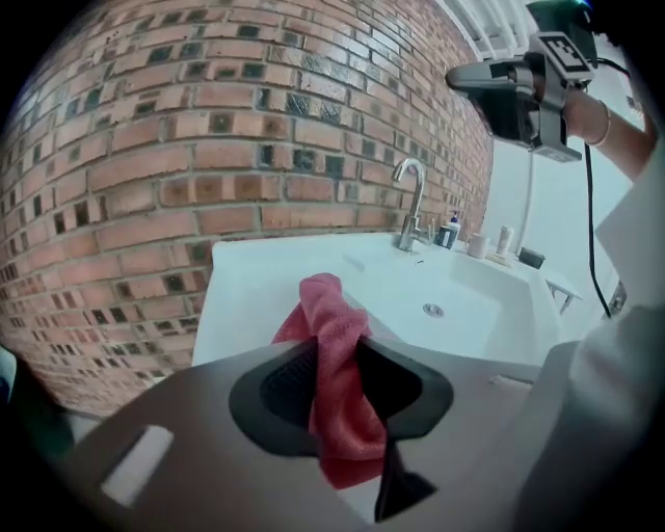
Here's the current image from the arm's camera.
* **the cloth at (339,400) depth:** 8.4 cm
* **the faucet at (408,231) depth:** 45.3 cm
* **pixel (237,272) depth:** 25.6 cm
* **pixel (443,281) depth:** 48.0 cm
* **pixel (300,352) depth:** 8.2 cm
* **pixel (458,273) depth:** 52.9 cm
